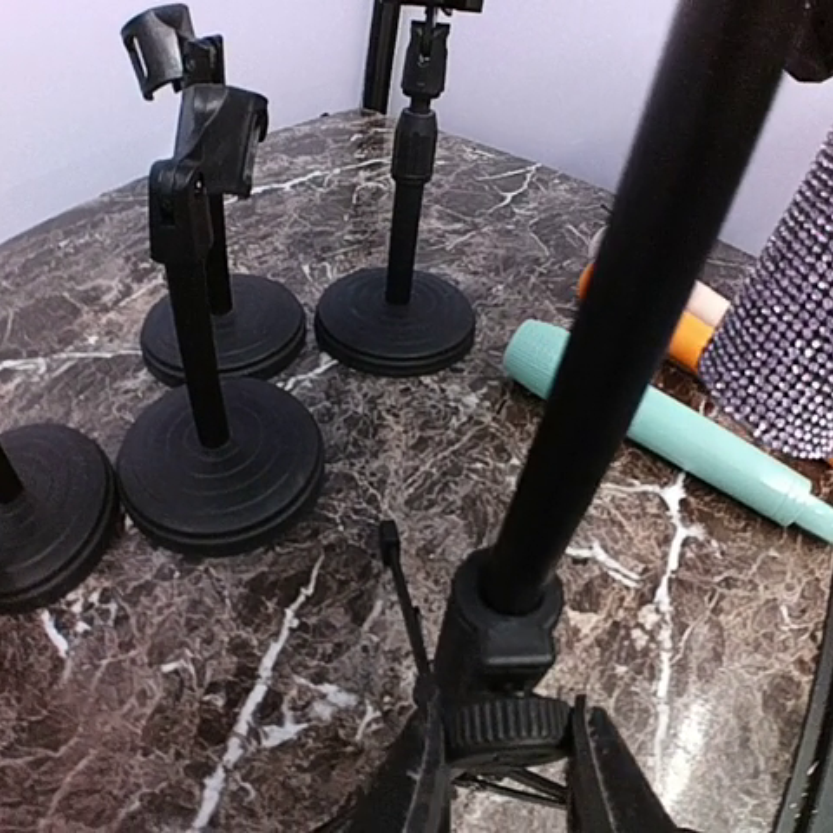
Q: lateral offset of the mint green microphone from the end effector's fingertips.
[A] 9 cm right
[B] 9 cm left
A

What's the sideways correction so the jaws line up with the round-base stand at pixel [377, 337]?
[A] 8 cm left
[B] 8 cm right
A

Tell me the horizontal and vertical moves to align the end effector with the tripod stand at pixel [481, 728]. Roughly is fine.
0 cm left; 1 cm up

Moving forward 11 cm along where it's aimed, does the hand stay short of the mint green microphone?
[A] Yes
[B] No
A

would 50 cm of forward travel leave the gripper short of the round-base stand at pixel [377, 337]
[A] No
[B] Yes
A

